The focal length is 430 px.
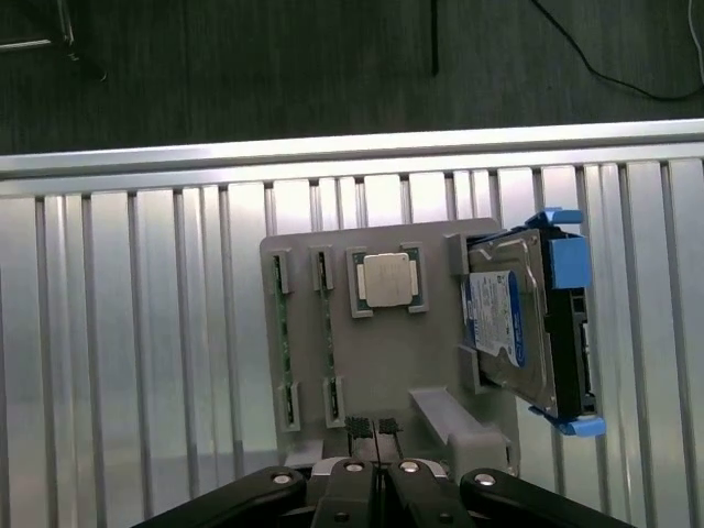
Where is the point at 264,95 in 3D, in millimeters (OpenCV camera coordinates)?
(-247, -496, 1230)

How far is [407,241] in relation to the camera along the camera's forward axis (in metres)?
0.374

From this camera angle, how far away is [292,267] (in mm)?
370

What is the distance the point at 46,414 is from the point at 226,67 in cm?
111.7

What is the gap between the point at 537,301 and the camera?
234mm

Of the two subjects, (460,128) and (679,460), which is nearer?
(679,460)

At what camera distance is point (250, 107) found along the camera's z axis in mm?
1226

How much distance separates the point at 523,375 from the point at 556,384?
35mm

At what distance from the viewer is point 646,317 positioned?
1.271ft

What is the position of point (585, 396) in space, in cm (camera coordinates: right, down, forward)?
(12.3, 6.7, 22.6)

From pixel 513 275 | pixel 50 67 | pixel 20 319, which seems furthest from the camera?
pixel 50 67

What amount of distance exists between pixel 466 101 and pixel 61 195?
1151 mm

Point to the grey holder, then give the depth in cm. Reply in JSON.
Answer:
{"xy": [418, 351], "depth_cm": 37.0}

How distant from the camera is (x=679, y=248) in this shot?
0.391 m

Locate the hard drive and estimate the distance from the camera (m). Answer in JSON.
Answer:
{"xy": [512, 323], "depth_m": 0.269}

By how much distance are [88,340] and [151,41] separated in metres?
1.173

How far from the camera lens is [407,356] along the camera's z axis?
37.0cm

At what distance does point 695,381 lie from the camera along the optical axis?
38.7cm

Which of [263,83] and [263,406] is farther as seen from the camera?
[263,83]
